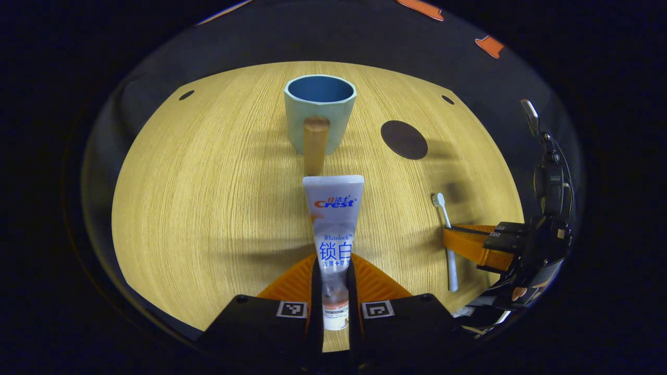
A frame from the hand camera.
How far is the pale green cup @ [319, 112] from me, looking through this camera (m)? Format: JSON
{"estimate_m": 0.138}
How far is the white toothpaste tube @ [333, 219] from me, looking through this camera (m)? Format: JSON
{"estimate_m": 0.108}
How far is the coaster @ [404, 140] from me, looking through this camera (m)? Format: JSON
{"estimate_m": 0.250}
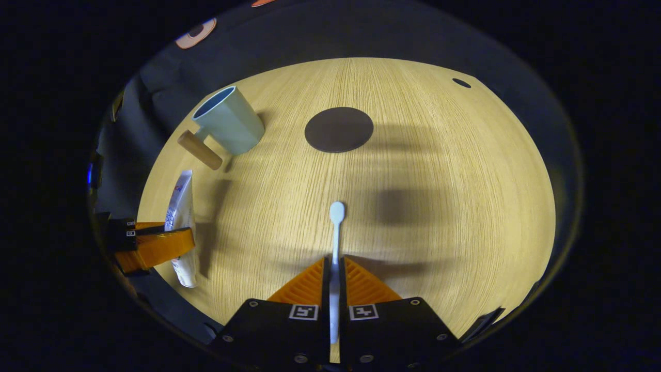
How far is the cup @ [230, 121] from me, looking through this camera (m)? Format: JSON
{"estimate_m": 0.154}
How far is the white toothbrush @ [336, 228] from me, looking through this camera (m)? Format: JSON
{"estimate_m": 0.141}
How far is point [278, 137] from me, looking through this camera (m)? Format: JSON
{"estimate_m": 0.204}
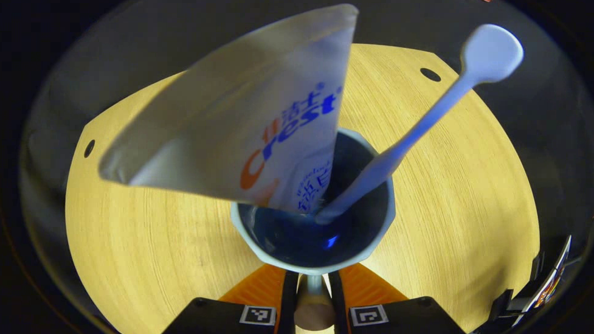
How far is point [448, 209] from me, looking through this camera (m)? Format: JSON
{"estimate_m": 0.236}
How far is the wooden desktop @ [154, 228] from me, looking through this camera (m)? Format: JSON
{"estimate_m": 0.233}
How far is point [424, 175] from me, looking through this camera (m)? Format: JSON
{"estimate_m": 0.260}
